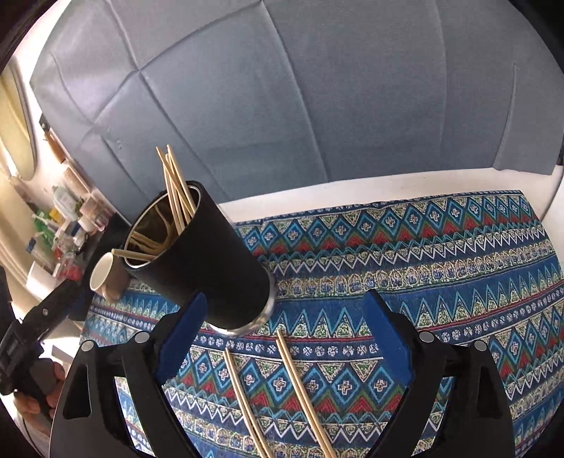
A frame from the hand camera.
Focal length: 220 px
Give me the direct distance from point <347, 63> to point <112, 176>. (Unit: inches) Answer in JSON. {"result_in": 21}
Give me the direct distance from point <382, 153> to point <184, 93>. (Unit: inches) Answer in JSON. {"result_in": 12}
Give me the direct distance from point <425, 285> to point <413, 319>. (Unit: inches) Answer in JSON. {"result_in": 2}
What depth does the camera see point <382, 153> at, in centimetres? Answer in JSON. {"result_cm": 29}
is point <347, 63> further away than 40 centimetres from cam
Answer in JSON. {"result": false}
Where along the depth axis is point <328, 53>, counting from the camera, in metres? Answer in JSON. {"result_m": 0.19}
